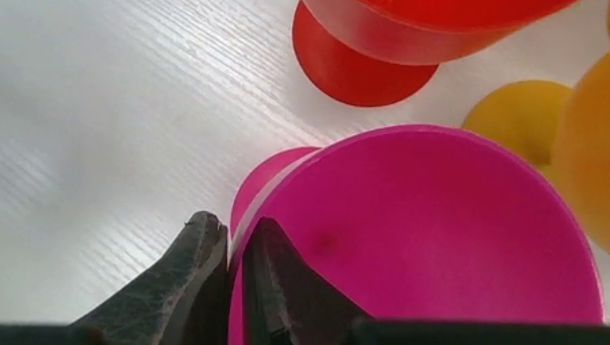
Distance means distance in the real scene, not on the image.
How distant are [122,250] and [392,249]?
0.169 metres

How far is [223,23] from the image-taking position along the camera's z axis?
0.288m

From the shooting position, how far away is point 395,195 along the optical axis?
156 mm

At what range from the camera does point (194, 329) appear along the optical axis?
8.7 cm

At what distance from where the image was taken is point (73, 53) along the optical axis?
0.286 metres

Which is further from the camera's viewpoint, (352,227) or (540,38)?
(540,38)

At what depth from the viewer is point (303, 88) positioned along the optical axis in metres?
0.290

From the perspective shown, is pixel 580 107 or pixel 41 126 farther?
pixel 41 126

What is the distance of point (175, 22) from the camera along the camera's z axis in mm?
288

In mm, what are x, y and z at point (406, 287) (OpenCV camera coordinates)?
(28, 32, 169)

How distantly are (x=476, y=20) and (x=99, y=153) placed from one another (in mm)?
210

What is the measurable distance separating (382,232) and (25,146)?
0.206 meters

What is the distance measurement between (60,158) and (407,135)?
207mm

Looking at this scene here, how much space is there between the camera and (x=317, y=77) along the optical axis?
0.947 ft

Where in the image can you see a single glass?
[433, 242]

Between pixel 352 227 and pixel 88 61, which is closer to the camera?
pixel 352 227

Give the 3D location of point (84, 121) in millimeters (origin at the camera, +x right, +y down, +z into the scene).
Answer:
(-112, -26, 286)

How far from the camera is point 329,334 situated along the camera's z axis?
77 millimetres
